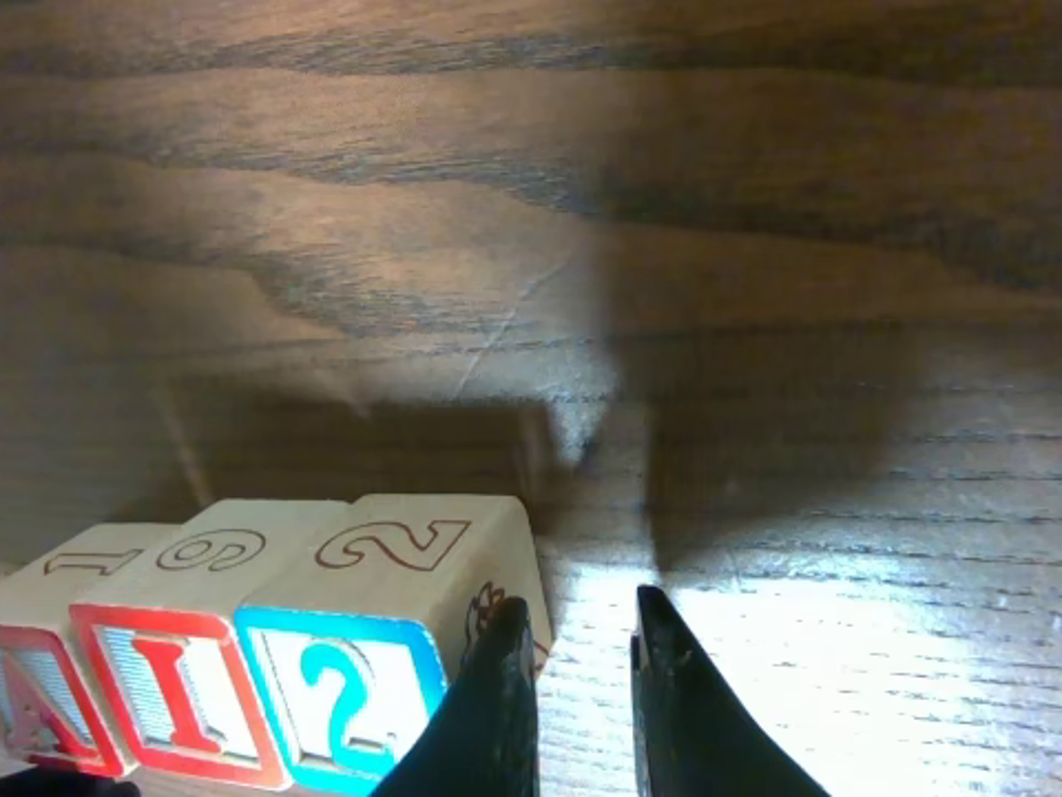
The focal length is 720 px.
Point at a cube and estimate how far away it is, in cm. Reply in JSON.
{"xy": [361, 627], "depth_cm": 8.4}
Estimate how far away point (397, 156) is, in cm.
9.3
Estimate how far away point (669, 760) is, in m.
0.061
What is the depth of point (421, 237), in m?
0.096
